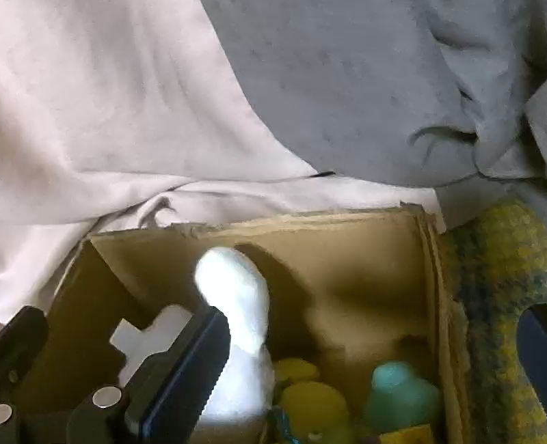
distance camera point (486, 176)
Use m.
Approximately 0.371m
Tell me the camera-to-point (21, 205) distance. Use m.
Approximately 0.369m
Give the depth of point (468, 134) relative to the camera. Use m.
Approximately 0.321m
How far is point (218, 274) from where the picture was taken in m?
Approximately 0.214m
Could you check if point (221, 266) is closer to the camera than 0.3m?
Yes
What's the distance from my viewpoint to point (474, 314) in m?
Approximately 0.315m
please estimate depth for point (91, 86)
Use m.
Approximately 0.303m
